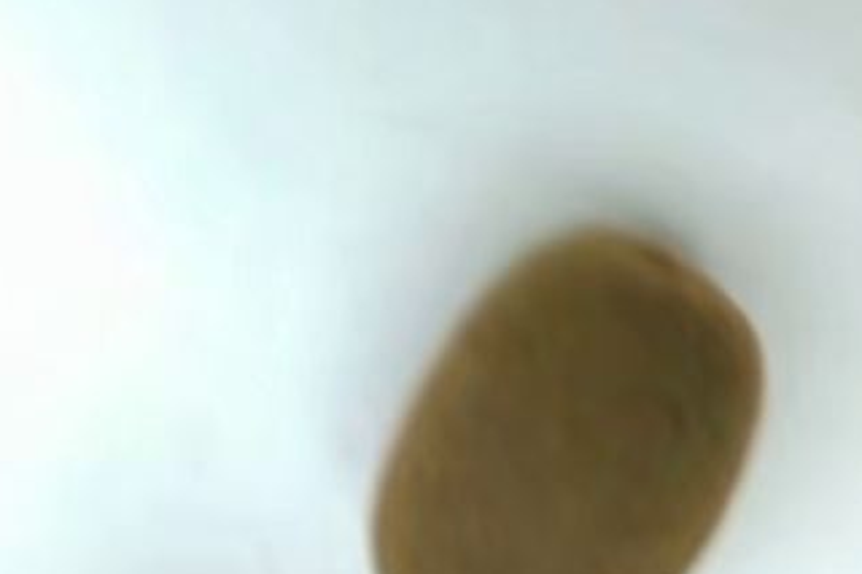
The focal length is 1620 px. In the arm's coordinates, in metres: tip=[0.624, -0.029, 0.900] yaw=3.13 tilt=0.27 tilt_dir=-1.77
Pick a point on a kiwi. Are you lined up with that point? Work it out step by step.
Kiwi: pixel (567, 451)
Where the gripper would land: (300, 120)
Error right in the picture ≈ 0.044 m
Error up in the picture ≈ -0.051 m
Picture right, in the arm's axes = (cos(yaw), sin(yaw)) = (cos(3.13), sin(3.13)) = (-1.000, 0.012)
Picture up, in the arm's axes = (-sin(yaw), cos(yaw)) = (-0.012, -1.000)
Move = error right · picture right + error up · picture up = 0.044 · (-1.000, 0.012) + (-0.051) · (-0.012, -1.000) = (-0.043, 0.052) m
Target = tip + move = (0.624, -0.029) + (-0.043, 0.052) = (0.581, 0.023) m
Distance to move = √((-0.043)² + 0.052²) = 0.067 m
Lined up (within 0.02 m)? 0.067 ≥ 0.02, so no
